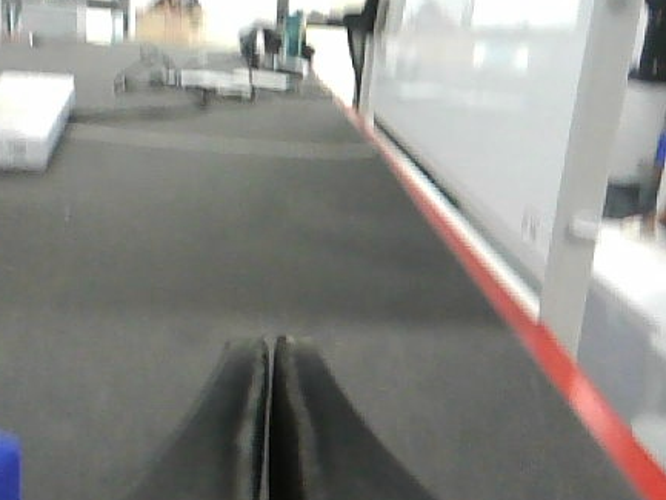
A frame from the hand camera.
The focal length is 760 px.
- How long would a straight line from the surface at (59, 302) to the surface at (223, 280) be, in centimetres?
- Best guess: 15.6cm.
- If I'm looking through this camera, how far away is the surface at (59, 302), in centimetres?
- Roughly 63.7cm.
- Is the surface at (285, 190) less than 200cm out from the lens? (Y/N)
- Y
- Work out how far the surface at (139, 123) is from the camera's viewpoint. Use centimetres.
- Its depth is about 143.6cm.
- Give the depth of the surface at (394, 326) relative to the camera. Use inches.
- Somewhere near 26.3in.
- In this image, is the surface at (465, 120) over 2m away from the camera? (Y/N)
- N
